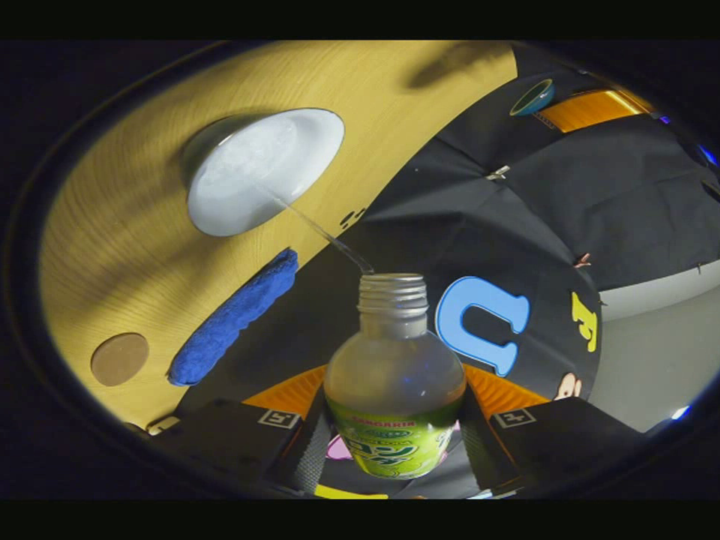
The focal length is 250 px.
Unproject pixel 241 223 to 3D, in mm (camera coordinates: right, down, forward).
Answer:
(-83, -36, 147)

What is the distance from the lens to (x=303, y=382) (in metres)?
0.107

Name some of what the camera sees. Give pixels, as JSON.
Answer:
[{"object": "water bottle", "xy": [394, 389]}]

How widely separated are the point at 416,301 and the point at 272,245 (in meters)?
0.345

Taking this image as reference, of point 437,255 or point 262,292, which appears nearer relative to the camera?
point 262,292

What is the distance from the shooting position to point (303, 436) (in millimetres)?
63

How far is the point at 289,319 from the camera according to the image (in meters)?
0.513

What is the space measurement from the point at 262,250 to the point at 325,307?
234 mm

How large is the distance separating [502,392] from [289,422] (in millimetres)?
90

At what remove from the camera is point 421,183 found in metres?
0.617

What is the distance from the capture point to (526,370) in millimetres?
515

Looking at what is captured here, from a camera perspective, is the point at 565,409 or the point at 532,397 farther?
the point at 532,397

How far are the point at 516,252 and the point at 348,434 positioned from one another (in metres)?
0.686

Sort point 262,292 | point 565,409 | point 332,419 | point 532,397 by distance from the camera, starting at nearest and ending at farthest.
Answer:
point 565,409 < point 532,397 < point 332,419 < point 262,292

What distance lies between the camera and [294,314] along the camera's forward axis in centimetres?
52.2

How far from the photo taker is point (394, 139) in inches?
15.95

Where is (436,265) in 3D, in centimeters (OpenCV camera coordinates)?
(19.9, -1.3, 60.4)

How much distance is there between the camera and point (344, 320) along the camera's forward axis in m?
0.520
